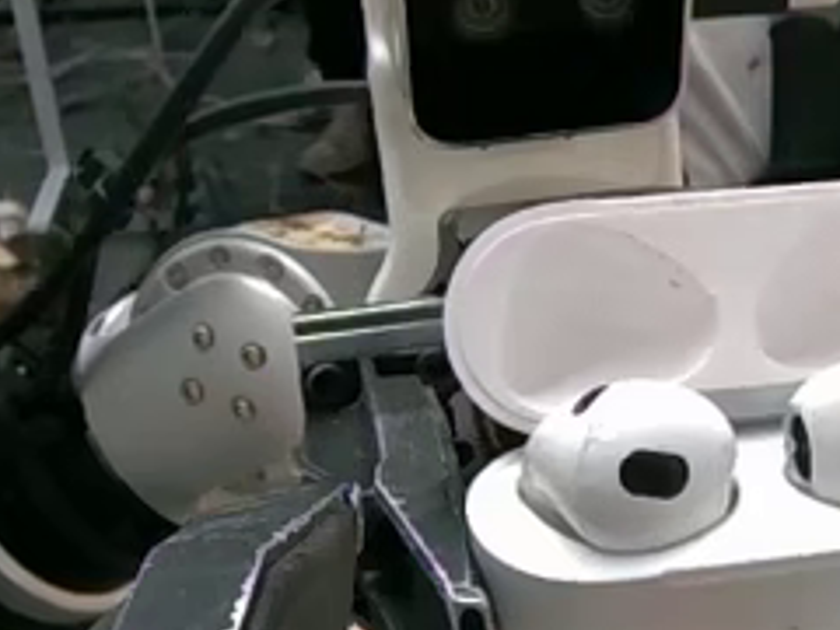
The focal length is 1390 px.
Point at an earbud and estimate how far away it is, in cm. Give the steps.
Pixel: (628, 474)
Endpoints: (526, 467), (733, 467)
Size in pixels = 733 - 526 = 207 px
Physical size ≈ 1.8 cm
Depth = focal length · physical size / size in pixels = 1390 · 1.8 / 207 = 12.1 cm
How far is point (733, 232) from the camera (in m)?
0.14
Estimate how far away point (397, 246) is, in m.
0.20
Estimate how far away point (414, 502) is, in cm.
13.5
